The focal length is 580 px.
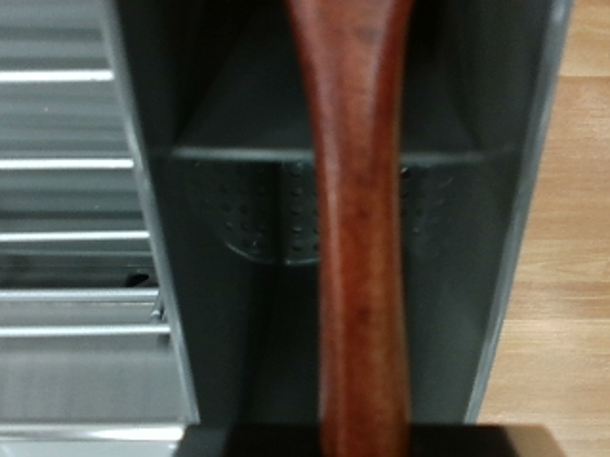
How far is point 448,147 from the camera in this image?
9.0 cm

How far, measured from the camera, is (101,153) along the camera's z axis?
0.705 feet

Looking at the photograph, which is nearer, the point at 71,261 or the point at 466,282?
the point at 466,282

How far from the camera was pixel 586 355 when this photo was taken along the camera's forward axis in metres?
0.331

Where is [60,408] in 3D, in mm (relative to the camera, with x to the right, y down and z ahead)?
(-77, 55, 178)

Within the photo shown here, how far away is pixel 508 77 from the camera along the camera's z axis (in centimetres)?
8.2

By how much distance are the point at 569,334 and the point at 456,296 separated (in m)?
0.240

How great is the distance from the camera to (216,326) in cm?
13.1

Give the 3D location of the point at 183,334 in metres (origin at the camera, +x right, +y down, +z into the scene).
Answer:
(-0.024, 0.019, 0.105)

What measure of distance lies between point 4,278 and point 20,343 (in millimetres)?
44

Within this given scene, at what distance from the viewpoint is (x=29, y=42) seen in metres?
0.192

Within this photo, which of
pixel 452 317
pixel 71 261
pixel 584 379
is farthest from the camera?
pixel 584 379

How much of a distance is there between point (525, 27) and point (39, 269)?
8.59 inches

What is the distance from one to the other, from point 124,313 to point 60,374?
1.17 inches

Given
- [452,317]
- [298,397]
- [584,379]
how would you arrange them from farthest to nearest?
[584,379]
[298,397]
[452,317]

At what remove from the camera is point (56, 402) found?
18.0 centimetres

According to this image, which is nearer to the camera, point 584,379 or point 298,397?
point 298,397

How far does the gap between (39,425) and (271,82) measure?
131mm

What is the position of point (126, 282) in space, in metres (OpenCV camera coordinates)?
(-0.075, 0.022, 0.233)

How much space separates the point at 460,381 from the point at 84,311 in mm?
150

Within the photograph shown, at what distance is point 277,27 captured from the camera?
0.126 m

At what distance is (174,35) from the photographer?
91mm

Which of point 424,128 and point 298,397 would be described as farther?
point 298,397
